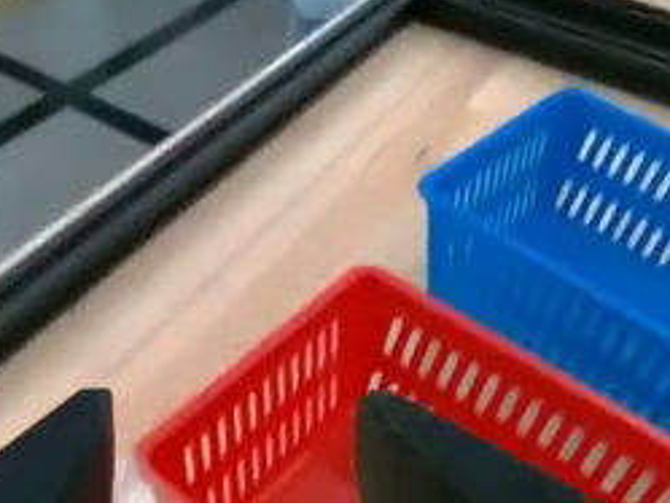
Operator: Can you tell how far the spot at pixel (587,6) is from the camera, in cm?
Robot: 56.7
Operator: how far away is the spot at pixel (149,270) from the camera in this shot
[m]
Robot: 0.361
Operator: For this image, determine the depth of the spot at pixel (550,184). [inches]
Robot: 16.5
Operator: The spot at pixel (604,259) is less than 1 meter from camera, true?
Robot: Yes
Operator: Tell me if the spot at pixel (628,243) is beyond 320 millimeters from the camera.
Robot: Yes
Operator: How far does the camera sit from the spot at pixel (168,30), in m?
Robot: 2.328
